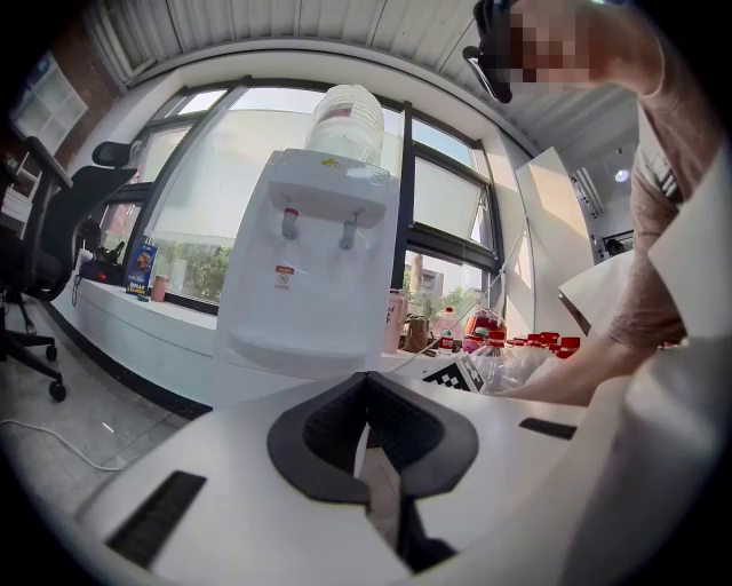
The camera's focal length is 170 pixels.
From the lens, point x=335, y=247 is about 32.8 cm away.
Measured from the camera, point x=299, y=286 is 30.2 cm away.
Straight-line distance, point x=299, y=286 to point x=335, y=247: 10.2 cm.
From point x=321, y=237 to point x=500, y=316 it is 99.9 cm.
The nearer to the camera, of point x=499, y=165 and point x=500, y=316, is point x=500, y=316.
